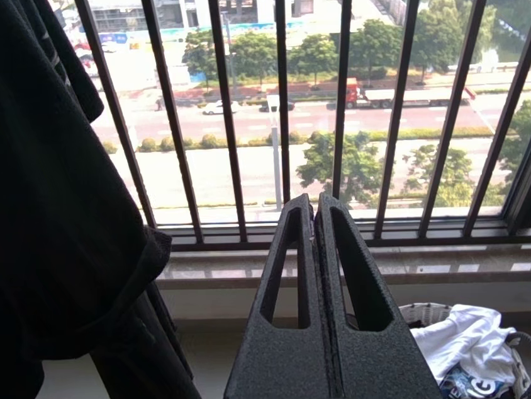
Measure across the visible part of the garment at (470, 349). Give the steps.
Real size ≈ 20.9 cm
Edge pixels: (452, 308), (493, 398)
Apparent size = √((493 − 452)² + (398 − 308)²) = 99 px
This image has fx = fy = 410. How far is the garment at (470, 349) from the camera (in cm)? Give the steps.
Depth = focal length × real size ÷ apparent size = 410 × 20.9 ÷ 99 = 86.6 cm
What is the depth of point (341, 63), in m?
0.91
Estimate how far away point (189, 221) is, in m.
1.25
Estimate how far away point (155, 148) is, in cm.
108.2
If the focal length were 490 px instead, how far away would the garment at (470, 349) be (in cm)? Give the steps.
Depth = focal length × real size ÷ apparent size = 490 × 20.9 ÷ 99 = 103.4 cm
